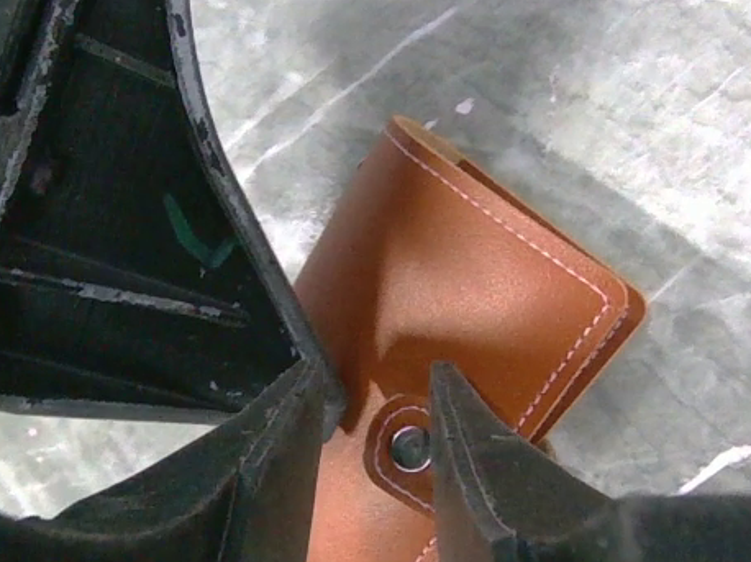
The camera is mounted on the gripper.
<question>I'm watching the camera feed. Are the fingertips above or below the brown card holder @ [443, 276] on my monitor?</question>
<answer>below</answer>
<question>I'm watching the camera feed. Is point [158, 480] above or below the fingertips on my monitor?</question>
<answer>below</answer>
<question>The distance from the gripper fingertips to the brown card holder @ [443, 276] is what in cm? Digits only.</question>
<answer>2.6</answer>
